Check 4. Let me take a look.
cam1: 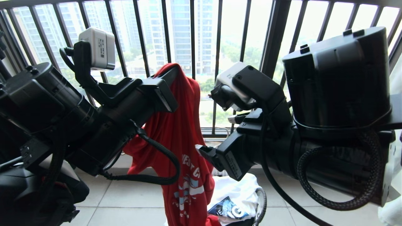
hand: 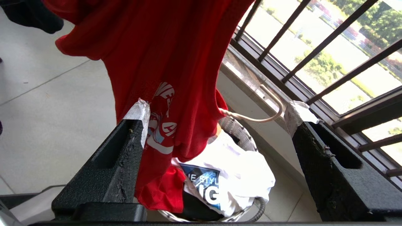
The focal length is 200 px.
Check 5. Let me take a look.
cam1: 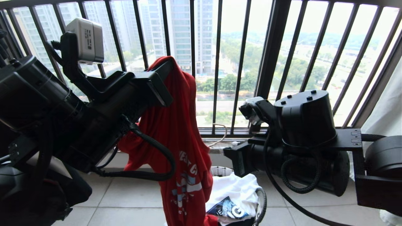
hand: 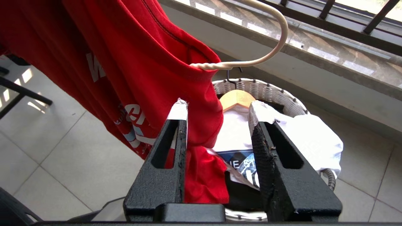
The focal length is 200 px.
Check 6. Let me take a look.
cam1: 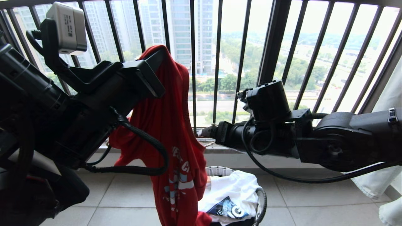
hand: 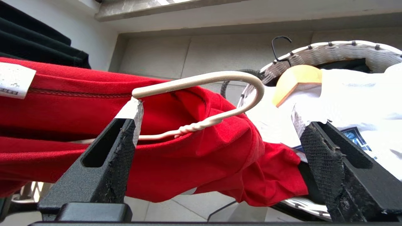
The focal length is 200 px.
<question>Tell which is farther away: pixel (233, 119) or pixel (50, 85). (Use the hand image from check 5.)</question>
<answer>pixel (50, 85)</answer>
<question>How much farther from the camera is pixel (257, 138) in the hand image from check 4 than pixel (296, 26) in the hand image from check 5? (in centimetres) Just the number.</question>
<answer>28.7</answer>
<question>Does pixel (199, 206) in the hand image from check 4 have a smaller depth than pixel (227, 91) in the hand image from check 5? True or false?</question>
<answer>true</answer>
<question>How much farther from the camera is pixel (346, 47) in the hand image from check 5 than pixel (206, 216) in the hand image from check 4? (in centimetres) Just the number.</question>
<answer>15.5</answer>
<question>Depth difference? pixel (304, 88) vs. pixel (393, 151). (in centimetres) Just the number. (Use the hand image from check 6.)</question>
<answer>13.2</answer>
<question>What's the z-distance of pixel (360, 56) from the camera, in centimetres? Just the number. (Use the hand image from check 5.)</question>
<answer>63.6</answer>
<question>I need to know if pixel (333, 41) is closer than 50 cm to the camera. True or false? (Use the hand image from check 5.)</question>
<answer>false</answer>
